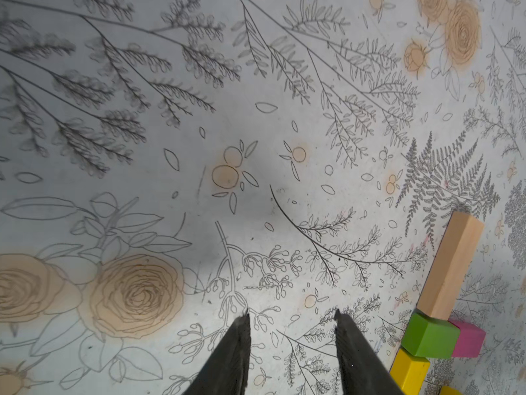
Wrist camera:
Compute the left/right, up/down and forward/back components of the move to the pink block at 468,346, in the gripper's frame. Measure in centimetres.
18.5 centimetres right, 14.3 centimetres down and 7.7 centimetres forward

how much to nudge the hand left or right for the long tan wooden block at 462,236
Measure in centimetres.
14.5 centimetres right

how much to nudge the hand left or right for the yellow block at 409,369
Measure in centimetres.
10.3 centimetres right

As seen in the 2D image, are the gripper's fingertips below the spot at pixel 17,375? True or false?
False

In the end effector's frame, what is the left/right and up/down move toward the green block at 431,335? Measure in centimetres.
12.2 centimetres right and 9.6 centimetres down

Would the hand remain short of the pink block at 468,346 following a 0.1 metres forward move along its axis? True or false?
False

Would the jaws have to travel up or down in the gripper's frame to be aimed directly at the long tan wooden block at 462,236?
Down

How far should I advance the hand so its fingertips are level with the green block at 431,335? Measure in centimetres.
5.8 centimetres

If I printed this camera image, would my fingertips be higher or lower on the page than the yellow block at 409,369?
Higher

